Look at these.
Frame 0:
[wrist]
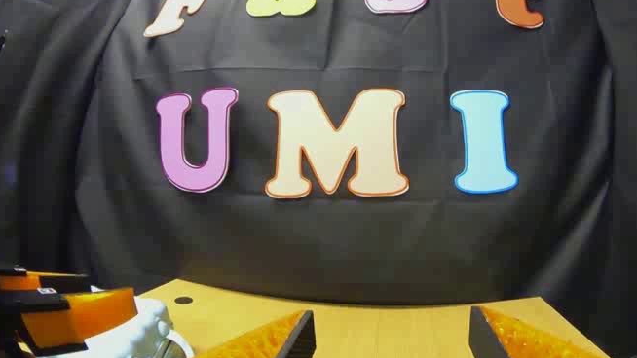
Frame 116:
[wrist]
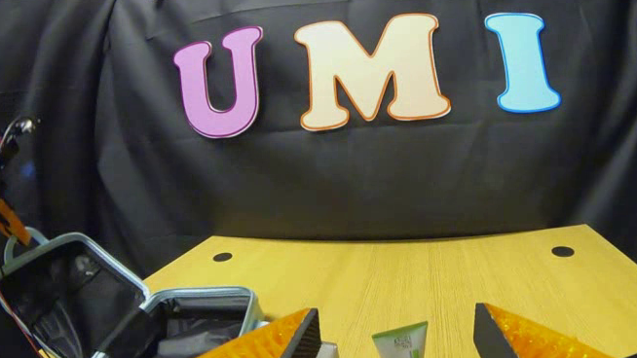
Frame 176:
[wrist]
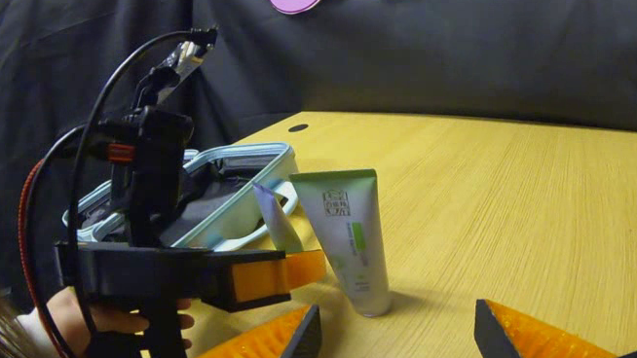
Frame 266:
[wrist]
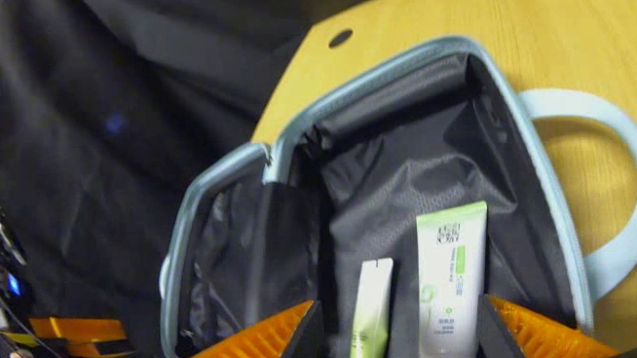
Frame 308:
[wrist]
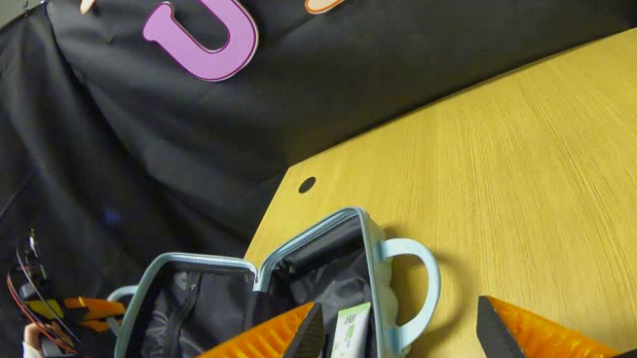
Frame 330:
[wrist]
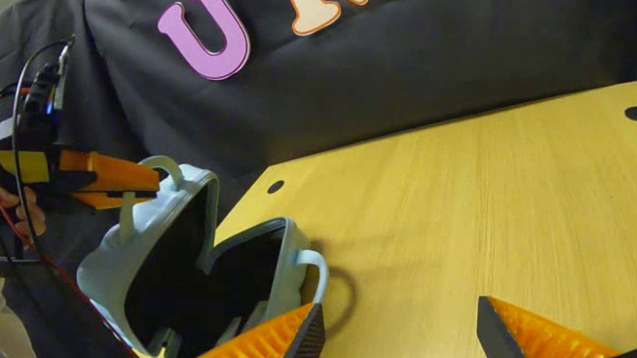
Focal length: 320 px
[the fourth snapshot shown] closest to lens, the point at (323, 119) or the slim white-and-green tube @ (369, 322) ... The slim white-and-green tube @ (369, 322).
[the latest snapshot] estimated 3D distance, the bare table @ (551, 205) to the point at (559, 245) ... 7.8 cm.
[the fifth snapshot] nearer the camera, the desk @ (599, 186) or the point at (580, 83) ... The desk @ (599, 186).
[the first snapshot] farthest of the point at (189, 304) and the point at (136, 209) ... The point at (136, 209).
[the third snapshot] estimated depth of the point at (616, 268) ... 18.2 cm.
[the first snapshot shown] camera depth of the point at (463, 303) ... 73.0 cm.
